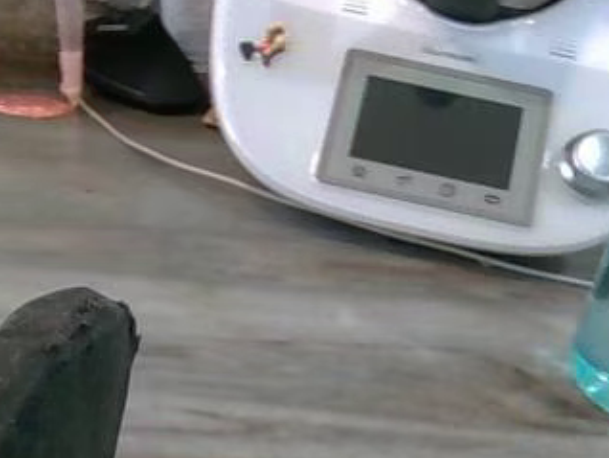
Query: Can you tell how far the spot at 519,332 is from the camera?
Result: 36.5 cm
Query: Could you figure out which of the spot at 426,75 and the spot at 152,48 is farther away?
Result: the spot at 152,48
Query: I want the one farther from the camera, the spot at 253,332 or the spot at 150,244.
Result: the spot at 150,244
